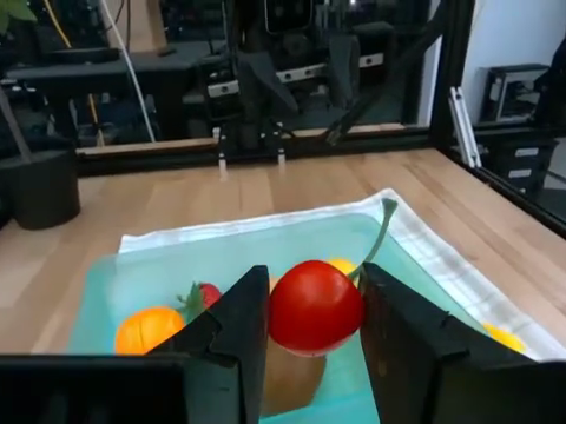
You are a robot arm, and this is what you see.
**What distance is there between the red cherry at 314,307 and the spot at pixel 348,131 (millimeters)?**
723 millimeters

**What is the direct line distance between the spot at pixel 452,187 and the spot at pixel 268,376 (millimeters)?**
456 millimeters

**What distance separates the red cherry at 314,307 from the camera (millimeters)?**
91 millimeters

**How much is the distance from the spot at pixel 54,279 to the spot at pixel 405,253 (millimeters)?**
370 millimeters

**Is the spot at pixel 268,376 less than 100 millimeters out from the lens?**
no

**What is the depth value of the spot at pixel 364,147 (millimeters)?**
731 millimeters

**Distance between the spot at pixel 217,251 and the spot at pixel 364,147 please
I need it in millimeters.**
469 millimeters

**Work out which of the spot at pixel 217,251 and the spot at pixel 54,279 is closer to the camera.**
the spot at pixel 217,251

